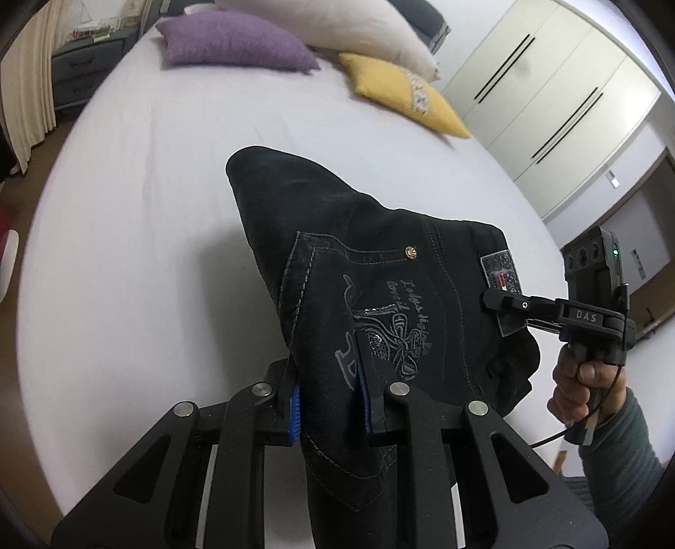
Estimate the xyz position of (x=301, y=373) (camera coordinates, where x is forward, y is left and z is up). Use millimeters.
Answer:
(92, 12, -37)

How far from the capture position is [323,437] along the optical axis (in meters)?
0.082

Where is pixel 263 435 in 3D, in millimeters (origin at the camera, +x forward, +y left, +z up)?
(63, 20, -46)

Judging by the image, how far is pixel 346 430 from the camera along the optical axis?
8.3 centimetres

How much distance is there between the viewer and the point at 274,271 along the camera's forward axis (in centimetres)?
11.0

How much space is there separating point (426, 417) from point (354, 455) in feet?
0.123

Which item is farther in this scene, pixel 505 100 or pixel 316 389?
pixel 505 100

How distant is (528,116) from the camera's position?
1475 mm

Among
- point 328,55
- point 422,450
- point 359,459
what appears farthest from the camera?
point 328,55

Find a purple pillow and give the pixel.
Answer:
(236, 40)

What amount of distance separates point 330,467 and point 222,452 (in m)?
0.050

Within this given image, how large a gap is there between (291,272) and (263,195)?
0.152 ft

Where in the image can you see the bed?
[126, 253]

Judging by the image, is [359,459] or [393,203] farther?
[393,203]

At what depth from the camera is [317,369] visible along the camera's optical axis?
0.092 m

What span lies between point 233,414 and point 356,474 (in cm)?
5.7

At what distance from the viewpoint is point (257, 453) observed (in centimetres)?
5.3

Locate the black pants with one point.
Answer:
(363, 270)

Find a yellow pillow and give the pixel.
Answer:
(405, 93)

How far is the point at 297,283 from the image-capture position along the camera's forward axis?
4.18 inches

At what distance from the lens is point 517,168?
1.781 meters
